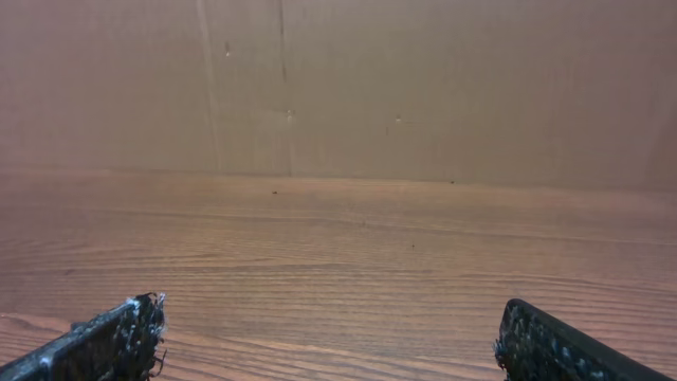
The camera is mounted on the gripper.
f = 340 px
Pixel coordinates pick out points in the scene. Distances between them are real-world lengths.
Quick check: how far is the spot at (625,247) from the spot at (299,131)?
50 centimeters
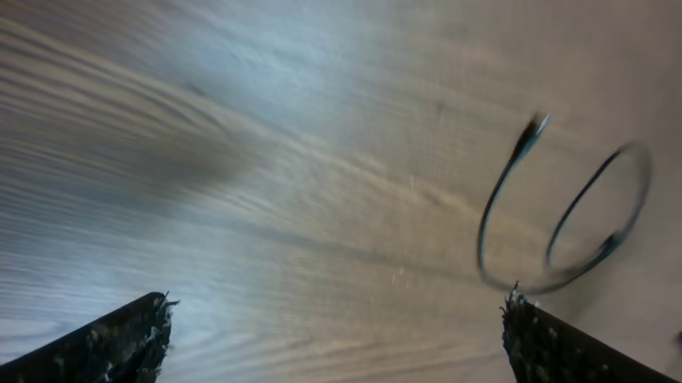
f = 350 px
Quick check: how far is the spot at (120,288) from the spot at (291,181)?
13 centimeters
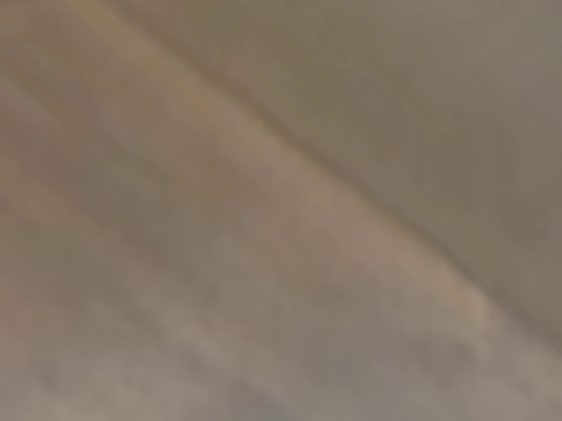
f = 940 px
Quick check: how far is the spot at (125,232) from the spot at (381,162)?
18 centimeters
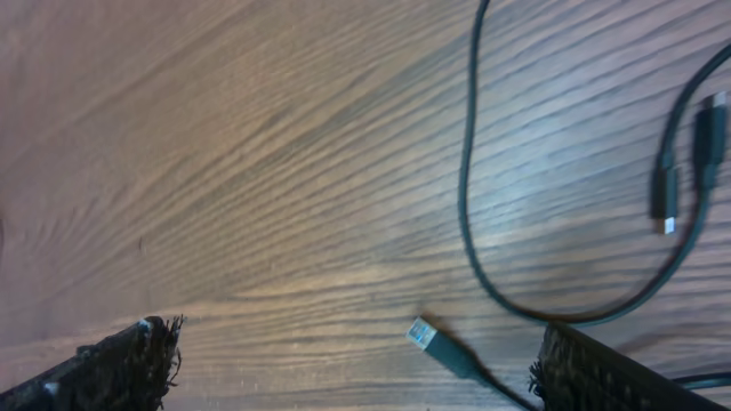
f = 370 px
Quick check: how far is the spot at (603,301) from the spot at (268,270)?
20 centimeters
